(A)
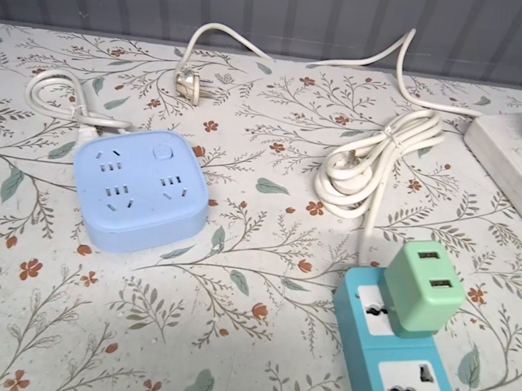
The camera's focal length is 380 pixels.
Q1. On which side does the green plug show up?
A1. Right

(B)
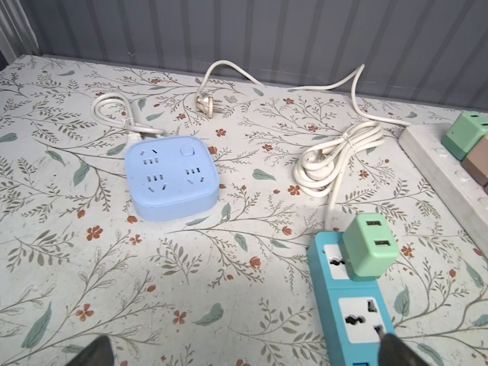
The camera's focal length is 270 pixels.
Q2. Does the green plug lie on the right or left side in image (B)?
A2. Right

